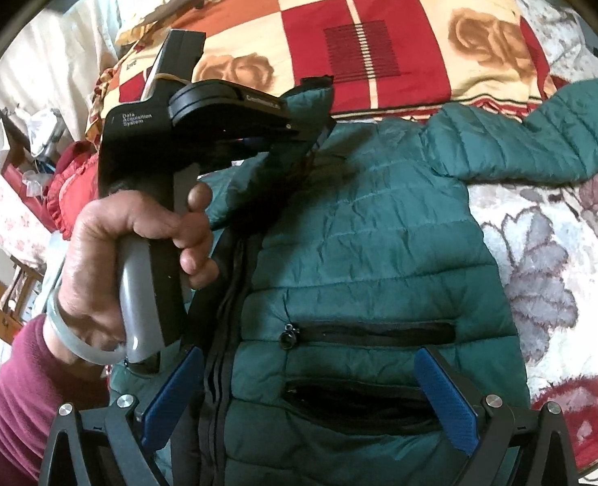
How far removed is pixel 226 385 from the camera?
0.538 ft

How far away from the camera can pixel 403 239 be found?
178 mm

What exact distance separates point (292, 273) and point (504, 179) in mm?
259

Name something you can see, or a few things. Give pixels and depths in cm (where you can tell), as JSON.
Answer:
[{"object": "green jacket", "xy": [363, 248], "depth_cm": 18.9}, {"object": "bed", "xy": [547, 271]}]

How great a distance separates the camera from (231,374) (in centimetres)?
16.8

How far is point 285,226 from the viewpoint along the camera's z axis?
25.2cm

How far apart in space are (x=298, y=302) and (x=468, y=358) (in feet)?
0.410

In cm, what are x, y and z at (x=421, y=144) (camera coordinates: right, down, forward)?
(13.2, -11.3, 23.9)

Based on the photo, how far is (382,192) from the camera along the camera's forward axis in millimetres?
228

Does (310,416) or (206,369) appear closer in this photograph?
(310,416)

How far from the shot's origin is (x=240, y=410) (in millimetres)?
147

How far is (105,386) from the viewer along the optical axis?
1.020 ft

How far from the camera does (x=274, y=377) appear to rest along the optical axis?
0.155 metres

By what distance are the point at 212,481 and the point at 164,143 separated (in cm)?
24.7

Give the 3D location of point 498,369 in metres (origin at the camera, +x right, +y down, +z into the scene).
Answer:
(0.112, 0.066, 0.093)

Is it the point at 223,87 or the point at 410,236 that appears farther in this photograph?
the point at 410,236

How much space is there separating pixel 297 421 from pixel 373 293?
3.90 inches

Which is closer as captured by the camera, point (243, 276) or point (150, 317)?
point (150, 317)
